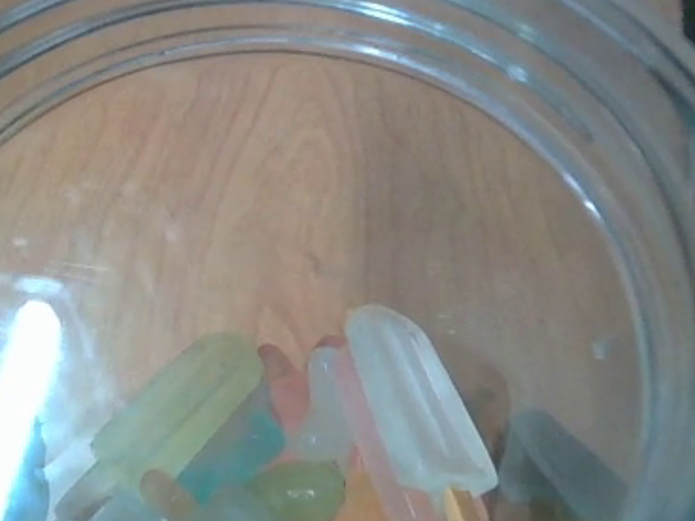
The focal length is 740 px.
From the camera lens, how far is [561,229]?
0.671 ft

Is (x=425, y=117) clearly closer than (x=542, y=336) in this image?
No

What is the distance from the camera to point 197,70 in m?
0.23

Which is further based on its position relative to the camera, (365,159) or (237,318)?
(365,159)

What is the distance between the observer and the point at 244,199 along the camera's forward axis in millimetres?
200

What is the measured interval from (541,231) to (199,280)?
0.299ft

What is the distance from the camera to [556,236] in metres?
0.20

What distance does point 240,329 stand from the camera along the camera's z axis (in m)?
0.18

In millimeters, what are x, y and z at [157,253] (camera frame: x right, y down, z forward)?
(-49, -2, 186)

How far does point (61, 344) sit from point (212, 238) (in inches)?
1.82

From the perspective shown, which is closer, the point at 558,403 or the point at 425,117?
the point at 558,403

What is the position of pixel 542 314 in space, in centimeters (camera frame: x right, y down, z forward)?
(4.7, 1.3, 18.8)

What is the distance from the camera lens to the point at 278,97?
224 mm

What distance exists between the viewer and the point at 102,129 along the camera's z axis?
0.686 ft

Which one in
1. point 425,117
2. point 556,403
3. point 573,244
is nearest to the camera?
point 556,403

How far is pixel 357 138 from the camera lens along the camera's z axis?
217 mm

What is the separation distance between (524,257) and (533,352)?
0.03 meters

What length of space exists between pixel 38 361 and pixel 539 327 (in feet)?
0.39

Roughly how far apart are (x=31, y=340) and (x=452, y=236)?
0.11 m

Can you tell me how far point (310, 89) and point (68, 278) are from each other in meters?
0.10

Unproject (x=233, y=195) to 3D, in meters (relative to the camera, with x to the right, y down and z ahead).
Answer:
(-0.031, -0.018, 0.200)

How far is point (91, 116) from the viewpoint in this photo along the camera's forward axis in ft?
0.69

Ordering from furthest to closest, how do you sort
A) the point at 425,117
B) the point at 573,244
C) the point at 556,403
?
1. the point at 425,117
2. the point at 573,244
3. the point at 556,403
